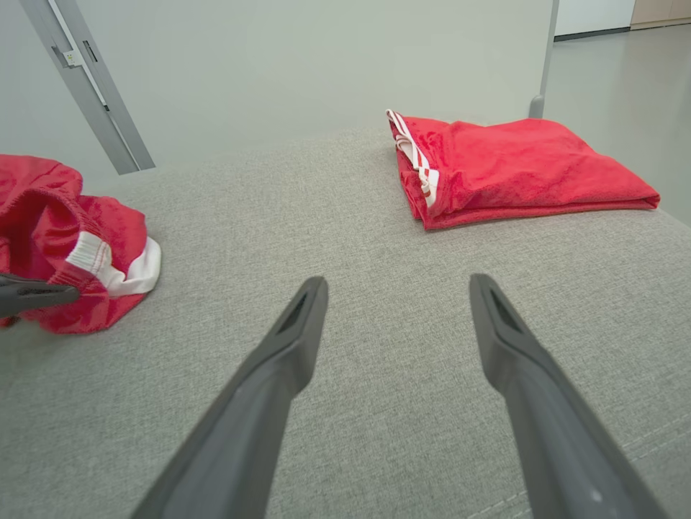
farther object (pixel 684,53 | pixel 251,447) ... pixel 684,53
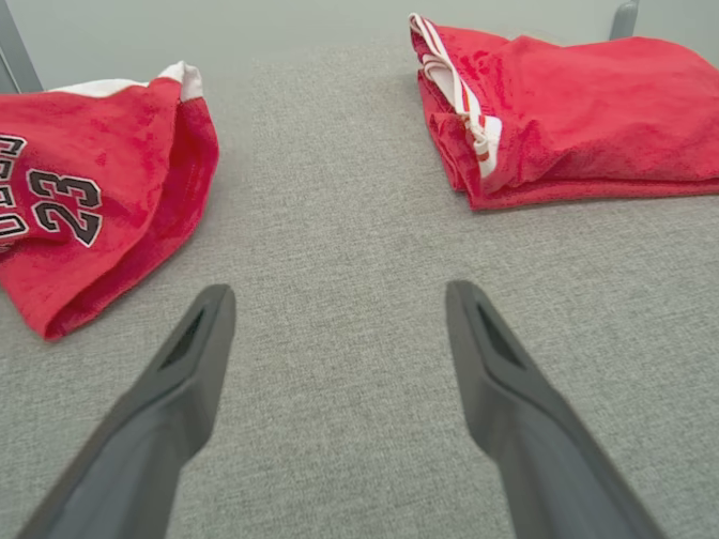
farther object (pixel 332,292 | pixel 591,94) ... pixel 591,94
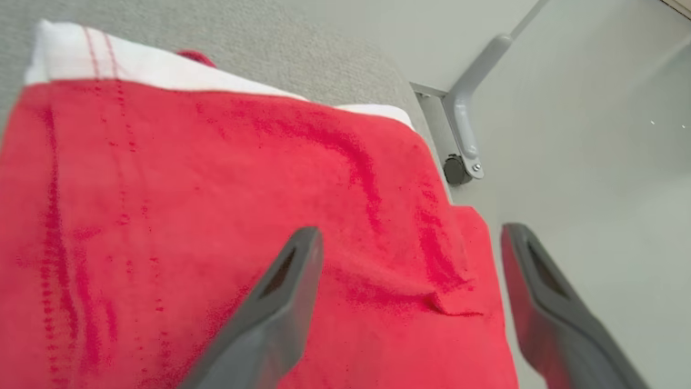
farther object (pixel 676,14 | pixel 687,266) ... pixel 676,14
